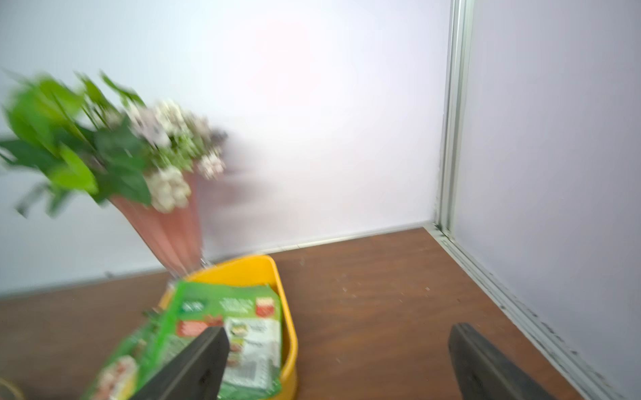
At what distance from the camera does the spot at 477,107 appear? No need to be exact.
43 centimeters or so.

Please report the distance between the lens and the spot at 198,378. No need to be exact.
I'd say 8 centimeters.

Camera-to-spot at 354,314 range? No need to be exact.
35 centimeters from the camera.

How far is the spot at 394,256 away from the spot at 557,306? No need to be exact.
Roughly 25 centimeters.

Between the spot at 394,256 and the spot at 232,377, which is nearer the lens?
That would be the spot at 232,377.

